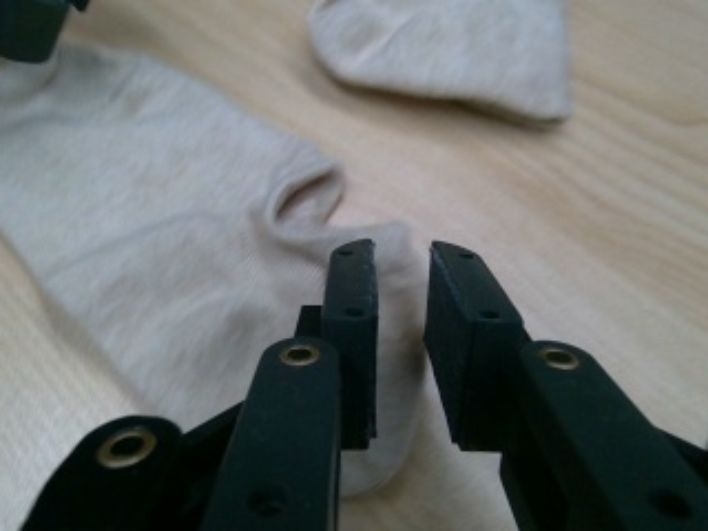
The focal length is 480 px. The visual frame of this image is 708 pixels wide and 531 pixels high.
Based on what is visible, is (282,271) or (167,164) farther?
(167,164)

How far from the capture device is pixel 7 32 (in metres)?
0.117

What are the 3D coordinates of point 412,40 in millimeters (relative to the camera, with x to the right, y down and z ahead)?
(20, -75, 160)

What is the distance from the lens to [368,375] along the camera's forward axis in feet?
0.240

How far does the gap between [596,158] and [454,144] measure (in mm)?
47

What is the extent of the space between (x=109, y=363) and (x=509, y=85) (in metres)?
0.137

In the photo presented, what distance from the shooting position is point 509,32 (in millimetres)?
161

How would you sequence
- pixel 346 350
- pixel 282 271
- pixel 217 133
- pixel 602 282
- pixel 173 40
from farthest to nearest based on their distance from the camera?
1. pixel 173 40
2. pixel 217 133
3. pixel 602 282
4. pixel 282 271
5. pixel 346 350

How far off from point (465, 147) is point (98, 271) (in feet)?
0.376

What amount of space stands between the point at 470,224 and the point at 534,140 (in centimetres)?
4.4

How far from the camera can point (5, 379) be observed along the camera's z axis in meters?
0.117

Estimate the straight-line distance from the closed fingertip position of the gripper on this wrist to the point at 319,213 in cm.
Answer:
4.0

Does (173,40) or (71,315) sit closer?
(71,315)

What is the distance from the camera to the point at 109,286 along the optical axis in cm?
10.8

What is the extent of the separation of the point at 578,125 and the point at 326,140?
3.46 inches

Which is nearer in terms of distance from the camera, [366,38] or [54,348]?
[54,348]

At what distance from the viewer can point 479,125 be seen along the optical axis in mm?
164

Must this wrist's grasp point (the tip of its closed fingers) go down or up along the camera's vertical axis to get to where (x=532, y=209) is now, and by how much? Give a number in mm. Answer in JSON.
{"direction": "up", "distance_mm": 24}

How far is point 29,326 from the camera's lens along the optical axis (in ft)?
0.408

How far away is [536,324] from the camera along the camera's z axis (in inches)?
4.94

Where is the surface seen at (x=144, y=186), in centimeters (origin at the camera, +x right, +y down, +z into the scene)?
(-6.2, -2.3, 14.4)

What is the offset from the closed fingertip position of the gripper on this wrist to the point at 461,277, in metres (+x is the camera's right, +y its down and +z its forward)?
(0.008, -0.004, -0.029)

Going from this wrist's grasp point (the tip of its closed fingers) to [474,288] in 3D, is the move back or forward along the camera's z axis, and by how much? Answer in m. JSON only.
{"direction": "back", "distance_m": 0.033}

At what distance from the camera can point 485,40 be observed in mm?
159

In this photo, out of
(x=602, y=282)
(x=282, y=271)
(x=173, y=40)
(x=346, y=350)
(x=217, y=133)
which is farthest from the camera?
(x=173, y=40)

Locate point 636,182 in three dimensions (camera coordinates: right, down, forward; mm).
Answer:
(91, -27, 152)

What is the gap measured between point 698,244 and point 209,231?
5.45 inches
